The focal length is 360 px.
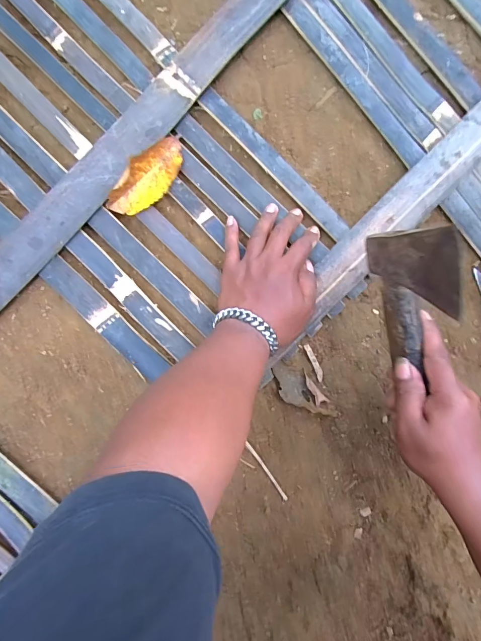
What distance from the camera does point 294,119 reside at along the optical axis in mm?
447

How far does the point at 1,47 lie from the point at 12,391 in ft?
1.36

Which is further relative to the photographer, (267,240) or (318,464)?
(318,464)

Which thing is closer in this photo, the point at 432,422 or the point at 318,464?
the point at 432,422

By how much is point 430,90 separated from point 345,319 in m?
0.29

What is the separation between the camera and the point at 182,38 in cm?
44.2

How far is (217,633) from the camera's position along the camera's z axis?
0.45 m

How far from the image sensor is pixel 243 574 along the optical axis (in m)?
0.46

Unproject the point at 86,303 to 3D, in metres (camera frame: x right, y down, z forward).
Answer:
(-0.182, -0.021, 0.431)

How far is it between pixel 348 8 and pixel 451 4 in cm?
12.2

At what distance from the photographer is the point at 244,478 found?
1.509 ft

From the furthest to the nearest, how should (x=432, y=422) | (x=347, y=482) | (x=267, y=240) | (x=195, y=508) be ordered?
(x=347, y=482)
(x=267, y=240)
(x=432, y=422)
(x=195, y=508)

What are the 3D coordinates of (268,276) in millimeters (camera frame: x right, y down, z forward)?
(29, -46, 384)

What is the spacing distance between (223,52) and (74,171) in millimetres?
215

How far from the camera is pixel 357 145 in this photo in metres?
0.44

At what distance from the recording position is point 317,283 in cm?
42.2

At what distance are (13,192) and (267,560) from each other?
1.772 ft

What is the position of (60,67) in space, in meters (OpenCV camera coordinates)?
(-0.211, -0.296, 0.426)

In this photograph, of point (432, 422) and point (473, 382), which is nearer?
point (432, 422)

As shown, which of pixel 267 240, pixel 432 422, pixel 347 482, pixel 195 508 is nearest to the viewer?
pixel 195 508

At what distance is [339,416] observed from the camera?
0.45 m

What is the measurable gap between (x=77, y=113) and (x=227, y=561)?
0.58 metres

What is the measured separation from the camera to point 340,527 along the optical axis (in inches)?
17.77
